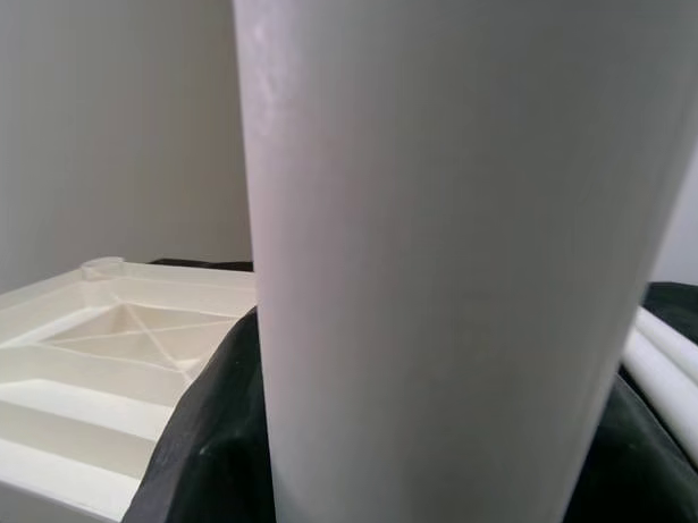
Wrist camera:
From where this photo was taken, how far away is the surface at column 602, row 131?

45 mm

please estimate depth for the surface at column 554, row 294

52 mm

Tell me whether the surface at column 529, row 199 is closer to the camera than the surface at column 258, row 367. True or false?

True

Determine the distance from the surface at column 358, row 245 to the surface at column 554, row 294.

23 mm

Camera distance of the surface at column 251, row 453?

57 mm

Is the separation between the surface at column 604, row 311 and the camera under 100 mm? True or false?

True

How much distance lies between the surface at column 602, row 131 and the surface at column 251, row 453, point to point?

54 mm

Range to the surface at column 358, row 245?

50 mm

